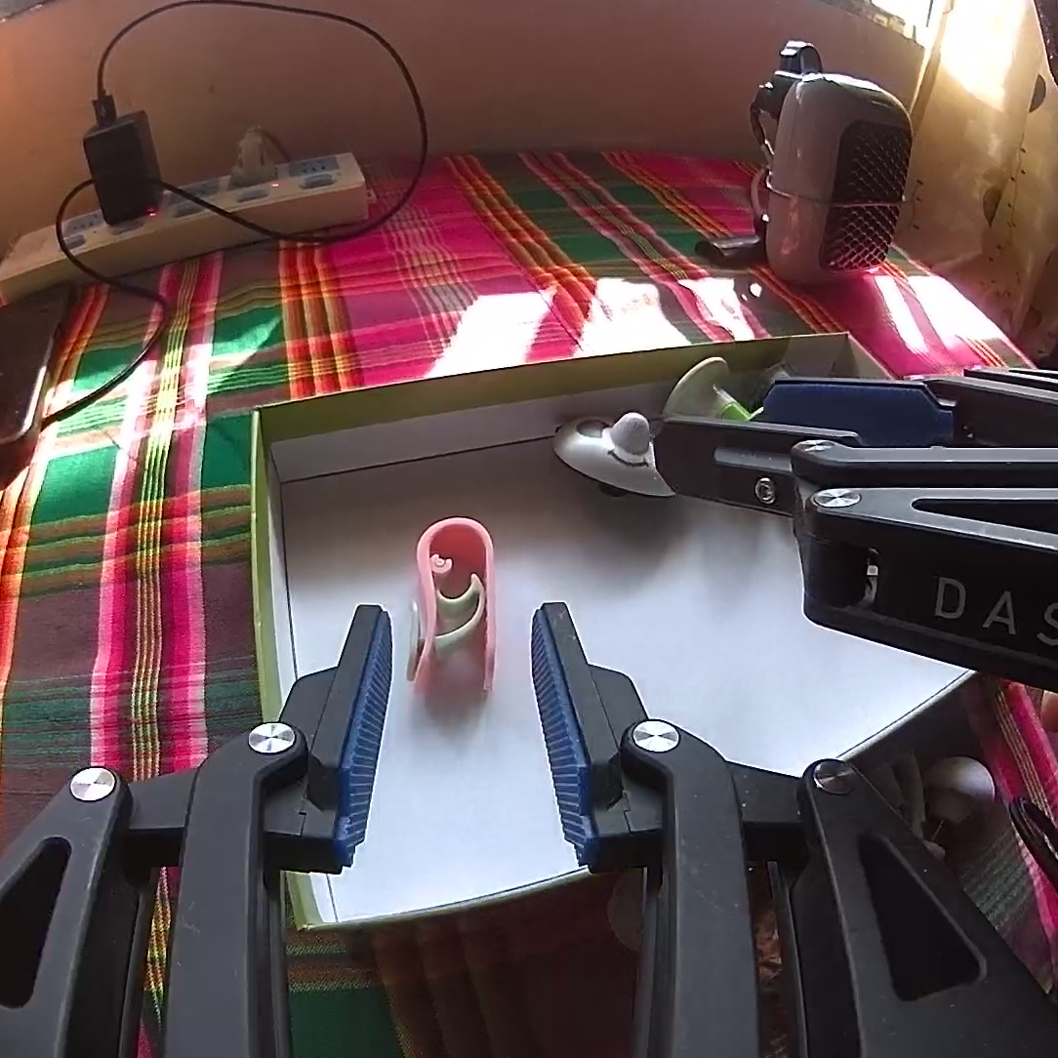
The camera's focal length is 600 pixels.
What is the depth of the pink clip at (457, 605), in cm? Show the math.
Physical size ≈ 2.1 cm
Opposite edges: (416, 605), (494, 605)
Apparent size = 494 - 416 = 78 px
Depth = focal length × physical size / apparent size = 600 × 2.1 / 78 = 16.2 cm
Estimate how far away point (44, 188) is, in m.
0.35
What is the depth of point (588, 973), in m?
0.10
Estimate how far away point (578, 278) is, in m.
0.30
